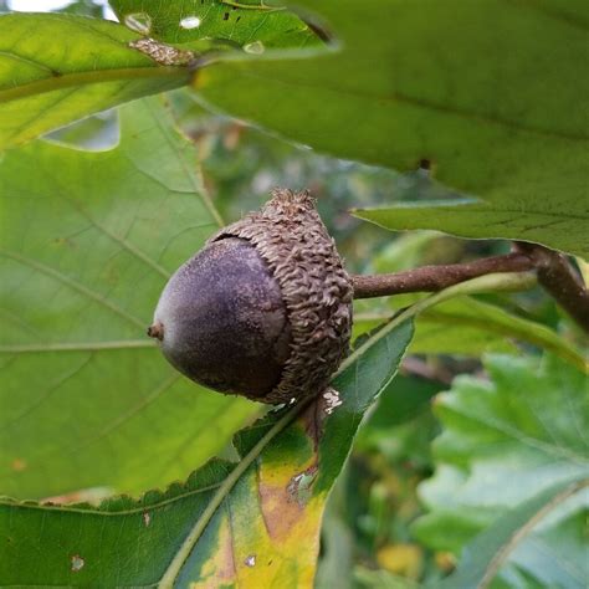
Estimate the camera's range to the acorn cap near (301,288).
140mm
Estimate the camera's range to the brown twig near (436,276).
149mm
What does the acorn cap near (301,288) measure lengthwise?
22mm
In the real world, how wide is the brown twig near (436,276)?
3mm
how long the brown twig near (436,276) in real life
20mm
